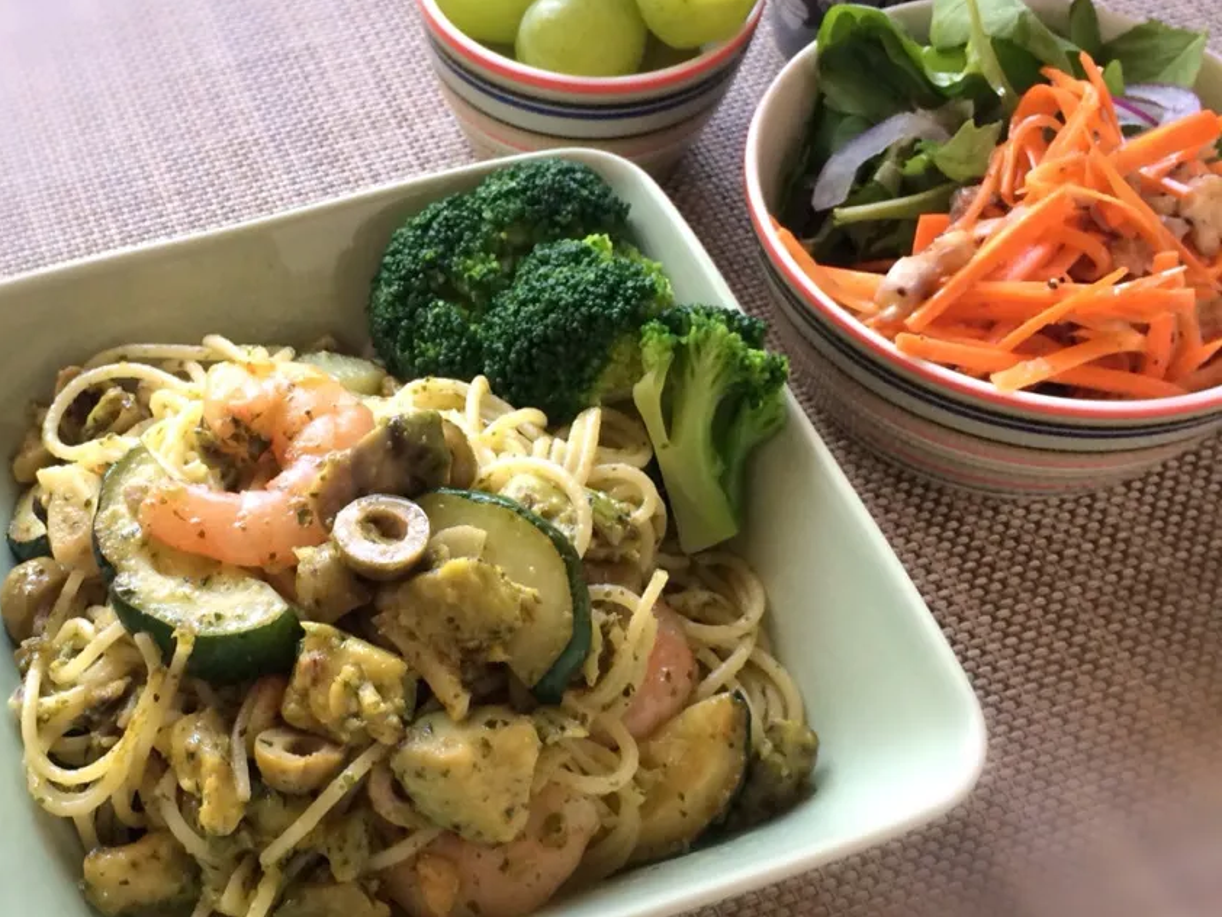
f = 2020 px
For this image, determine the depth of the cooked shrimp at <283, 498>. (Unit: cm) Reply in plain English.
The cooked shrimp at <283, 498> is at a depth of 40.6 cm.
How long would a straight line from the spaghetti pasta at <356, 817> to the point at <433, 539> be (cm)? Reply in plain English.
The point at <433, 539> lies at a distance from the spaghetti pasta at <356, 817> of about 5.6 cm.
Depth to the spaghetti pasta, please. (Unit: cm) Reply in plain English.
The z-distance from the camera to the spaghetti pasta is 39.1 cm.
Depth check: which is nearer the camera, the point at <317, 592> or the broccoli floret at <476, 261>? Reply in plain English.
In this photo, of the point at <317, 592> and the broccoli floret at <476, 261>, the one closer to the camera is the point at <317, 592>.
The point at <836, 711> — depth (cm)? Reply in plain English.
The depth of the point at <836, 711> is 41.3 cm.
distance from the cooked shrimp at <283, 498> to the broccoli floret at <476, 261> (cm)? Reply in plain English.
Going straight from the cooked shrimp at <283, 498> to the broccoli floret at <476, 261> covers 8.0 cm.
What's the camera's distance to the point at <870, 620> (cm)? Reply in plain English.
In camera coordinates, the point at <870, 620> has a depth of 40.6 cm.
